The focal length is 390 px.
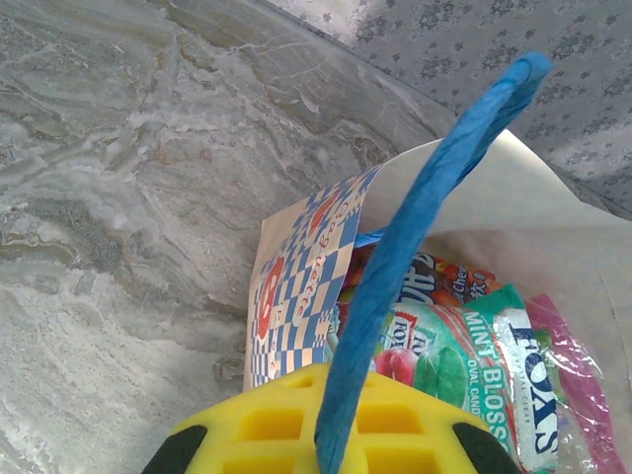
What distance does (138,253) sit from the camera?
350 millimetres

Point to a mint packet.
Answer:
(464, 366)

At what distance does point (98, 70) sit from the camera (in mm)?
375

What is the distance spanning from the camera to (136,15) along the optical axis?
16.15 inches

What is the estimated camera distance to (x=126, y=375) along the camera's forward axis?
1.050 feet

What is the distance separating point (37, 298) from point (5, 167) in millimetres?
114

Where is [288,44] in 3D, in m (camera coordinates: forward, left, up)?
(0.497, 0.041, 0.248)

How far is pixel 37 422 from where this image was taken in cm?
28.6

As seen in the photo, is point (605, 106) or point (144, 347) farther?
point (605, 106)

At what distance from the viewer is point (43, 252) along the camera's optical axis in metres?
0.316

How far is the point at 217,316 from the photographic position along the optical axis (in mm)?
366

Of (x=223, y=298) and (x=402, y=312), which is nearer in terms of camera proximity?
(x=402, y=312)

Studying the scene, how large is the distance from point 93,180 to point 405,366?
31.1cm

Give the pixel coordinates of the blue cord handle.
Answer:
[425,218]

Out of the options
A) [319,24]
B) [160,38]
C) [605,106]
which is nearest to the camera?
[160,38]

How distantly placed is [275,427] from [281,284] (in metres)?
0.135

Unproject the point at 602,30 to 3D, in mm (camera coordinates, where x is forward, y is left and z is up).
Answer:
(477, -351, 258)

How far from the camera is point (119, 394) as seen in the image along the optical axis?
0.314 metres

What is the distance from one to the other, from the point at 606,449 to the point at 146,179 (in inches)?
16.49
